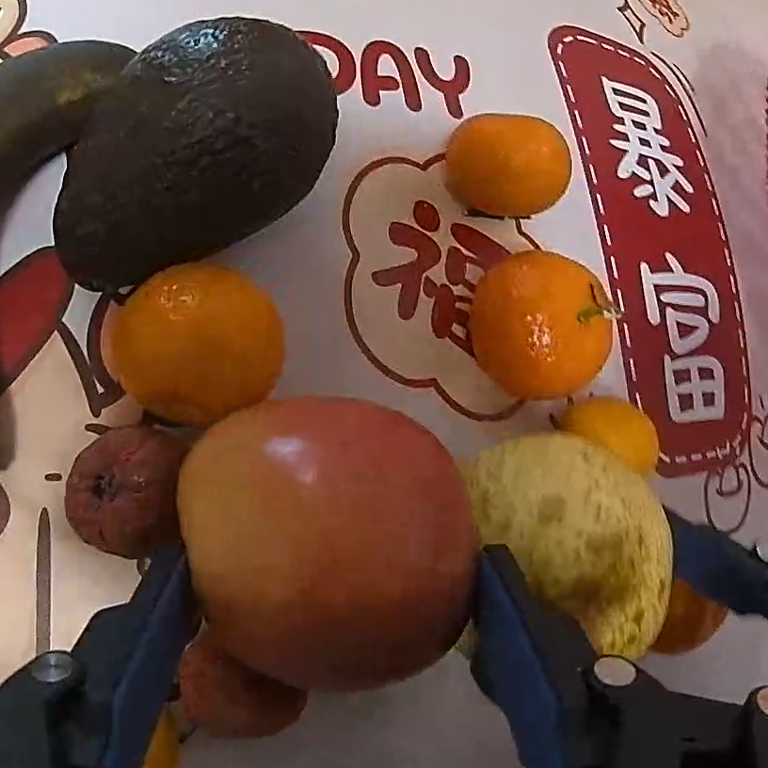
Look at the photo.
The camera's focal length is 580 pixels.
I'm curious how wide the red apple at column 331, row 543 is.
Answer:
56 mm.
Estimate depth: the dark avocado at column 212, row 135.
Answer:
115 mm.
